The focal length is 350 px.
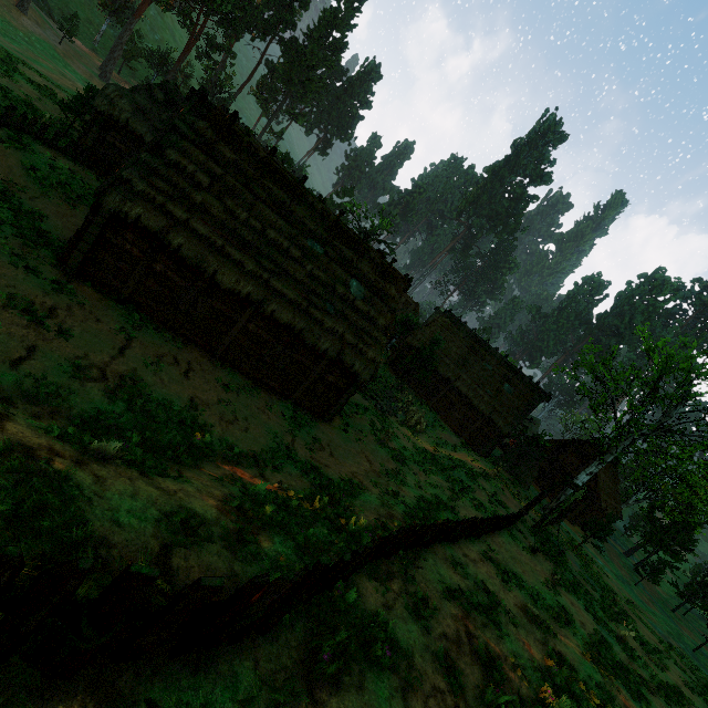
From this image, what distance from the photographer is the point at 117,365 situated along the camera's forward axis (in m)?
10.6

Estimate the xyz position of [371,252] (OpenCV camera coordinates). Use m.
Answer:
(0.88, -5.17, 18.09)

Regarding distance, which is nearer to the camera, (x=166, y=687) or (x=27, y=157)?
(x=166, y=687)

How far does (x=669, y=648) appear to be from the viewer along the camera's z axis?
20.8 metres

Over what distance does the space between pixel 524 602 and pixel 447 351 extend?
76.0ft

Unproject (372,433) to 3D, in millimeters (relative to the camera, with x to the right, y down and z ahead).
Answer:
(989, 4284, 19172)

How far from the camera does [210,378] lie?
1347 cm

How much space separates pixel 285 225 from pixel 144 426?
32.3ft

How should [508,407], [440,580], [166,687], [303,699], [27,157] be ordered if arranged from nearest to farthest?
[166,687] < [303,699] < [440,580] < [27,157] < [508,407]

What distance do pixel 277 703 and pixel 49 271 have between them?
45.4 ft

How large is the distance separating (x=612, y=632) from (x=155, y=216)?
81.8ft

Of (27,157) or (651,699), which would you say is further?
(27,157)

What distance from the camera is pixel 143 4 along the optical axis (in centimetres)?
3925

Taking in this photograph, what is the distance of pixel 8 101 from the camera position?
17688 mm

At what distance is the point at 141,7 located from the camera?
39250 mm

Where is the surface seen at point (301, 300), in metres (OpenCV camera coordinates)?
(-2.22, -2.27, 14.95)

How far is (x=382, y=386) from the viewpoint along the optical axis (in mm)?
31453

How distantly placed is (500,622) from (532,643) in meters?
1.52

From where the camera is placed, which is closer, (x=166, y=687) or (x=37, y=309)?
(x=166, y=687)

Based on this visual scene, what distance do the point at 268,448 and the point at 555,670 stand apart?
10.4 m

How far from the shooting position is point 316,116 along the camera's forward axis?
221 feet

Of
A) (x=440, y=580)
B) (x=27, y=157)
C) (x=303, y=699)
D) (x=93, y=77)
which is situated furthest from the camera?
(x=93, y=77)

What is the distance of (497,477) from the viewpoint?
24266 millimetres
